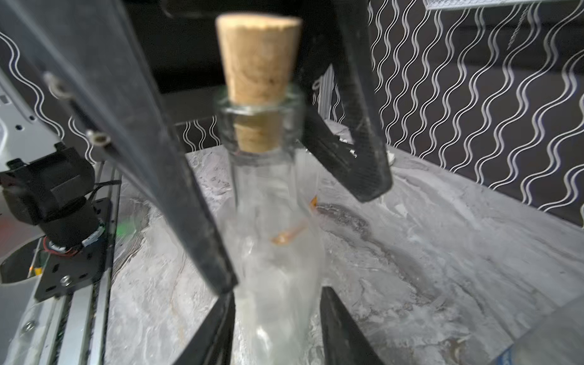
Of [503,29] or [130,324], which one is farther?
[503,29]

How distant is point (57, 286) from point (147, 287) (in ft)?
0.38

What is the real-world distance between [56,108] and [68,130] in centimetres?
5.1

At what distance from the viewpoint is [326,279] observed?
305 millimetres

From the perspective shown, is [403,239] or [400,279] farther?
[403,239]

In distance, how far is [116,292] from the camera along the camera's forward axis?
0.902 ft

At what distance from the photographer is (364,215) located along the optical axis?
412mm

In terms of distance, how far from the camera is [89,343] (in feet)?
0.75

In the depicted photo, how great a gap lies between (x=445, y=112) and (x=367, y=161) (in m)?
0.62

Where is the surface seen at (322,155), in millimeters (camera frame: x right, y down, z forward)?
(14, -12, 103)

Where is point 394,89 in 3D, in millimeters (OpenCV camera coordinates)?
(305, -260, 656)

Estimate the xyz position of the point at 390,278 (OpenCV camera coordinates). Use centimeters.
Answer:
(13.7, 12.6, 31.1)

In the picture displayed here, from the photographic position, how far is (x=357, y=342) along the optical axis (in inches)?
2.62

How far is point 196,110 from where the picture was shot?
0.321 ft

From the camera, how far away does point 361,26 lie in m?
0.08

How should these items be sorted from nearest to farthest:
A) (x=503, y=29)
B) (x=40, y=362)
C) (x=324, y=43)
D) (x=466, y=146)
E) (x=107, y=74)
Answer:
(x=107, y=74) < (x=324, y=43) < (x=40, y=362) < (x=503, y=29) < (x=466, y=146)

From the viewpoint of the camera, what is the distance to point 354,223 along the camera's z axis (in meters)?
0.39

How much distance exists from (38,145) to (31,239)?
20.1 cm

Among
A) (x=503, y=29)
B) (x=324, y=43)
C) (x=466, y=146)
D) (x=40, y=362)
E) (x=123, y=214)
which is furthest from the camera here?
(x=466, y=146)

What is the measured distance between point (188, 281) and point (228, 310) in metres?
0.26

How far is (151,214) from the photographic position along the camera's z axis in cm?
39.4

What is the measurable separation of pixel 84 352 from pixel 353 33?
1.201 ft
